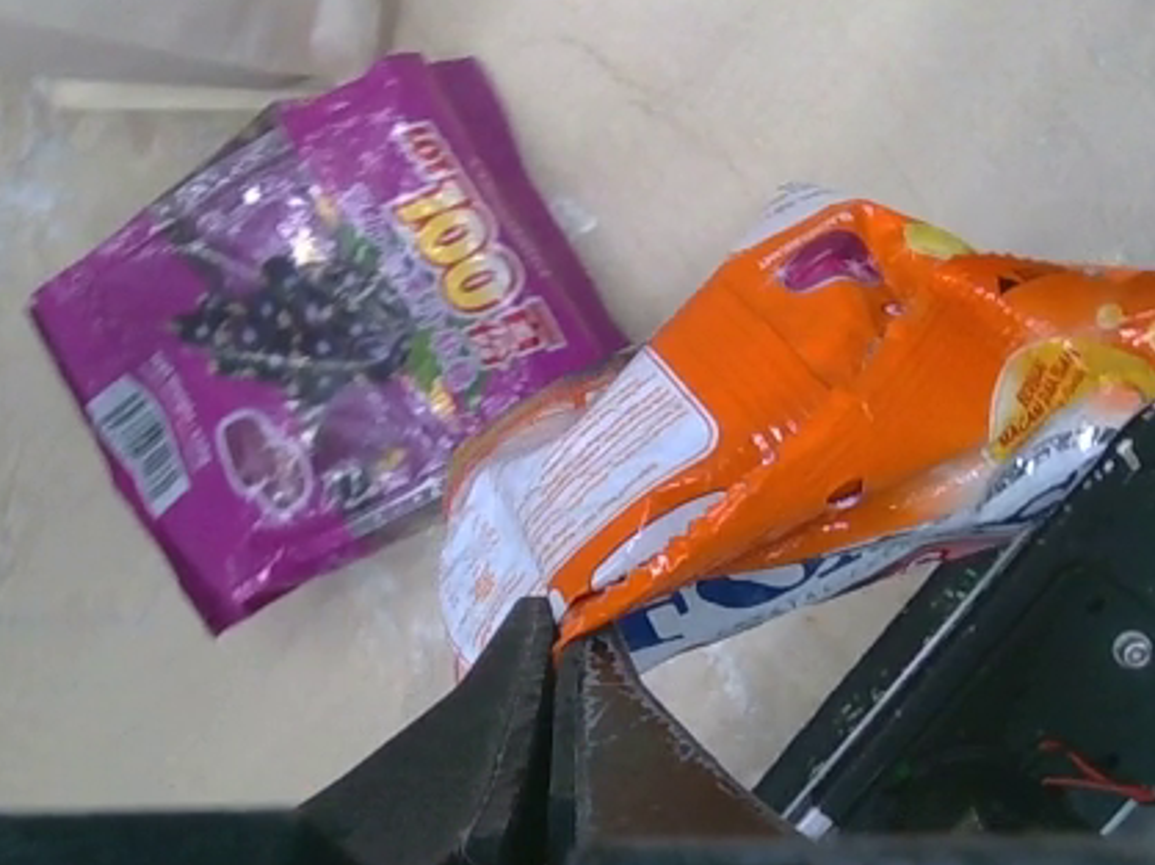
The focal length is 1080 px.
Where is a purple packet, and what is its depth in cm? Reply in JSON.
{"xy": [285, 344], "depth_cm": 34.6}
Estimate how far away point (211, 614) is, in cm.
36.1
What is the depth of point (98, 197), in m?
0.402
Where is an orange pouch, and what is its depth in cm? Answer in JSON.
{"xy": [874, 391], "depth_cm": 13.8}
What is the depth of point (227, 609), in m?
0.358
